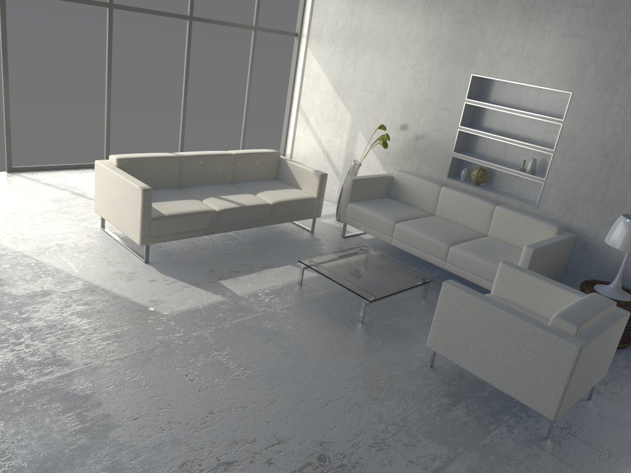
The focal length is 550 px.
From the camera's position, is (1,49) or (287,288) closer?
(287,288)

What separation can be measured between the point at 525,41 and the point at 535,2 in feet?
1.00

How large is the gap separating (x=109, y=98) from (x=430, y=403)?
4859 mm

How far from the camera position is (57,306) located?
3358 mm

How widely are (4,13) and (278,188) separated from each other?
302 centimetres

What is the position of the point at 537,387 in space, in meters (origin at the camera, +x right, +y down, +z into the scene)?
(1.14, 0.77, 2.80)

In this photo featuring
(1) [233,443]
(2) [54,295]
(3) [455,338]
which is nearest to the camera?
(1) [233,443]

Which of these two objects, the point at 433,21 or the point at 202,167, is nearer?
the point at 202,167

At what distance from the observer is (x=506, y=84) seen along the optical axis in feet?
16.3

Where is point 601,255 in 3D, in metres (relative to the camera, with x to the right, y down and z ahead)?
(2.30, 0.15, 4.40)

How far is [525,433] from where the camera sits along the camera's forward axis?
2896mm

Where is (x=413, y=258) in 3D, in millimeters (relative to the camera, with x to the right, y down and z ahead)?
(906, 203, 5072)

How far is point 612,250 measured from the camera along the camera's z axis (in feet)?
14.2

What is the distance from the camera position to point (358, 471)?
2.46 metres

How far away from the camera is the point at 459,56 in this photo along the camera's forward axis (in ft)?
16.6

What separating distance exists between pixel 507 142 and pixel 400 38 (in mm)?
1575

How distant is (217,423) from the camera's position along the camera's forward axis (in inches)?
103

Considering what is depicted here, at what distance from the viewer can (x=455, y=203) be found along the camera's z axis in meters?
5.01

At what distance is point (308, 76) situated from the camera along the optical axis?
255 inches

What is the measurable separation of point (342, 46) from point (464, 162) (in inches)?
75.4

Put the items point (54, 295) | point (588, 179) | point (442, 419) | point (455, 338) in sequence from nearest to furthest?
point (442, 419) < point (455, 338) < point (54, 295) < point (588, 179)

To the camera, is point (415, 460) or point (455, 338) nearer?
point (415, 460)

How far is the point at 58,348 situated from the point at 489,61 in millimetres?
4102
